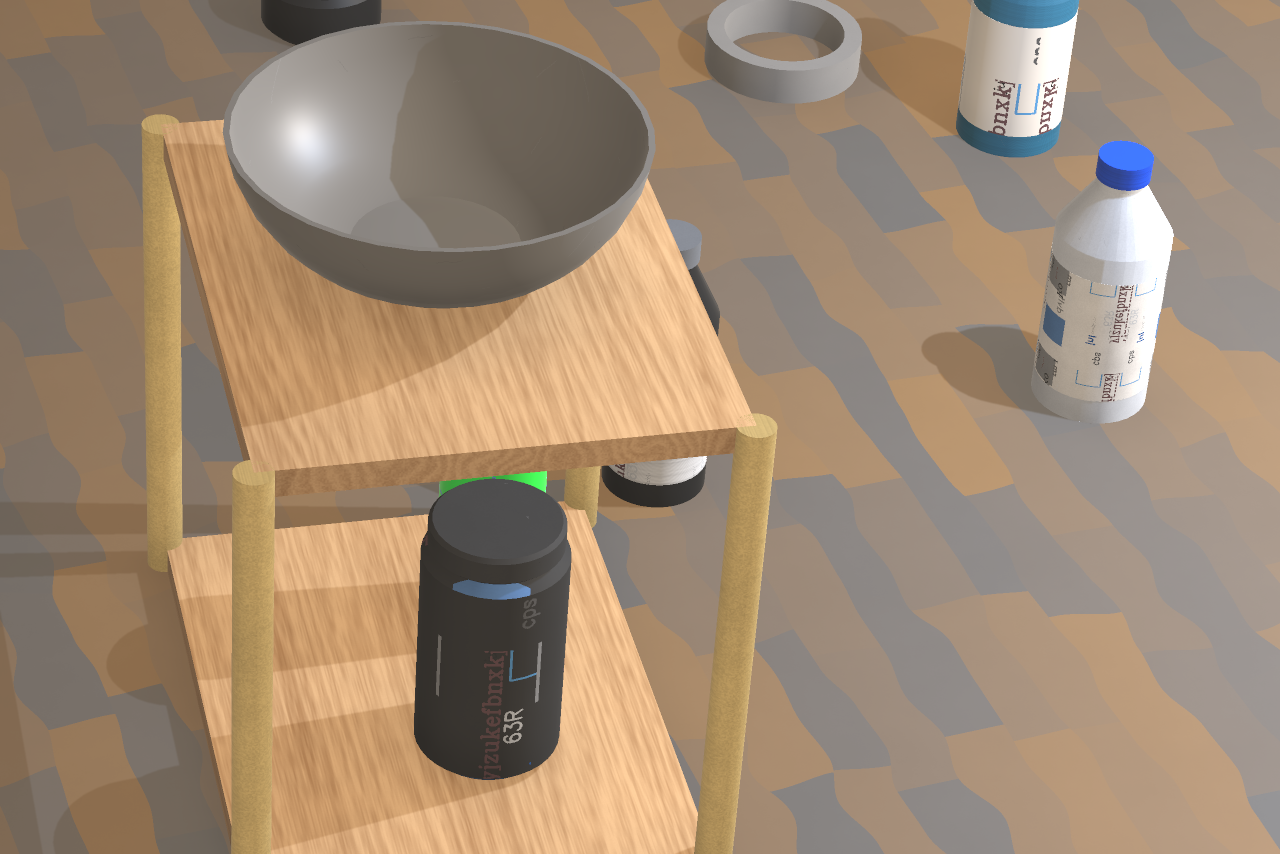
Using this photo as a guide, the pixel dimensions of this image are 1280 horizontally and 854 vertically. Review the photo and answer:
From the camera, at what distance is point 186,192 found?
181.7cm

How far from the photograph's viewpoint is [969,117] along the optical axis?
7.850ft

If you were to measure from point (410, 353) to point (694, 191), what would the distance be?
638 mm

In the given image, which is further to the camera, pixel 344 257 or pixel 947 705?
pixel 947 705

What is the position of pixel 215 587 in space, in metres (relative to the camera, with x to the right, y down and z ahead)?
(-0.216, 0.082, 1.984)

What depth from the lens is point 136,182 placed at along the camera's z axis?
7.571 feet

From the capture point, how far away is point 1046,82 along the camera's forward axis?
7.761ft

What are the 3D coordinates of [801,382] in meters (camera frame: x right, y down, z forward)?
(0.091, -0.025, 2.187)

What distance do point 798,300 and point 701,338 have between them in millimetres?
509

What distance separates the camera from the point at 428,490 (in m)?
2.084

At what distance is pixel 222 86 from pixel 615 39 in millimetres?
256

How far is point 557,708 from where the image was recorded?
1.876 metres

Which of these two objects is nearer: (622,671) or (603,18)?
(622,671)

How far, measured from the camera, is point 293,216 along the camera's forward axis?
169.0cm

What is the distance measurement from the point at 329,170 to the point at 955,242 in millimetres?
600

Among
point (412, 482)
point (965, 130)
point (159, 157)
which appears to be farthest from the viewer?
point (965, 130)

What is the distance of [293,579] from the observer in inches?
78.49
